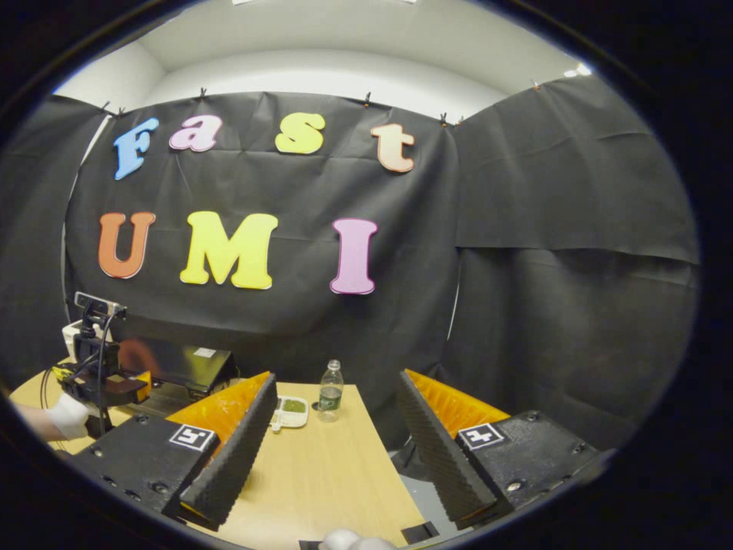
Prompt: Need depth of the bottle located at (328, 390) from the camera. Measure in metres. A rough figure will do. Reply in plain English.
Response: The depth is 0.57 metres.

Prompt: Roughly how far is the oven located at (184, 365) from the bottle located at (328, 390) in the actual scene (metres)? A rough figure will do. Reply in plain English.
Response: Around 0.38 metres, point to point.

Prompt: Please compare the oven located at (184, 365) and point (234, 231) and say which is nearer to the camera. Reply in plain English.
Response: It looks like the oven located at (184, 365) is nearer.

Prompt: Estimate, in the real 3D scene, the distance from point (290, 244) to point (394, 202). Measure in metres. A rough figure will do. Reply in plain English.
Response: My estimate is 0.43 metres.

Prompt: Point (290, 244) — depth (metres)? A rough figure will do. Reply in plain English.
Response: Looks like 0.83 metres.

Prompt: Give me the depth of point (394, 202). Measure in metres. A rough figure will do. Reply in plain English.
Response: Estimated at 0.90 metres.

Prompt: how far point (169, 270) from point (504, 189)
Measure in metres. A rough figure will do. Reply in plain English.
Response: Around 1.27 metres.

